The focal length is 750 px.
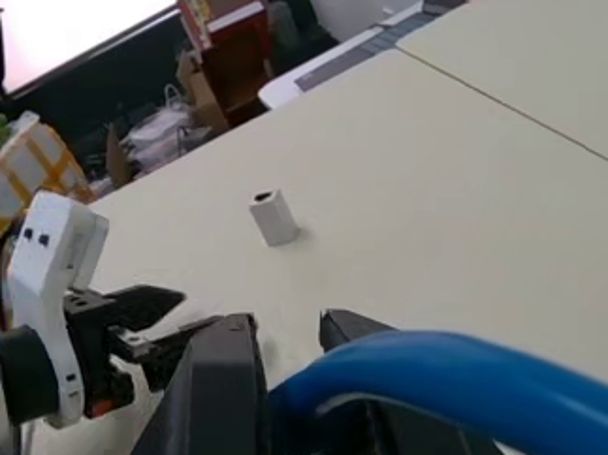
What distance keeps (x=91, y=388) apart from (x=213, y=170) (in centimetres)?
36.3

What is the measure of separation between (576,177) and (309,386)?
0.435 metres

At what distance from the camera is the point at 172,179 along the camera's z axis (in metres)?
0.724

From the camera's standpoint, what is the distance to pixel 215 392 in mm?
72

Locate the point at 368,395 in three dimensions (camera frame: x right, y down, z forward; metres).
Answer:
(0.006, 0.015, 0.067)

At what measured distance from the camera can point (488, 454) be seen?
7.0 centimetres

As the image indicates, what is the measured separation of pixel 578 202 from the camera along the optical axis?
0.455 metres

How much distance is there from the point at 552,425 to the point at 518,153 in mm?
492

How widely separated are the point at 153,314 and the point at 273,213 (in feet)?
0.473

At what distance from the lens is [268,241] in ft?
1.808

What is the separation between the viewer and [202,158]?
2.434 ft

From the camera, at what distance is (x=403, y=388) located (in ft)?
0.202

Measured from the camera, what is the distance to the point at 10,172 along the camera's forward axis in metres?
1.438

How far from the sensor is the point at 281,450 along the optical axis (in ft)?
0.263

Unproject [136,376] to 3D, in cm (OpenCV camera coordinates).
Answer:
(-10.2, 9.2, 44.2)

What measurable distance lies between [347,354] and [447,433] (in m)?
0.012

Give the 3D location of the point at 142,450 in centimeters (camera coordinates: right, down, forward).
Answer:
(-1.6, 2.2, 7.0)
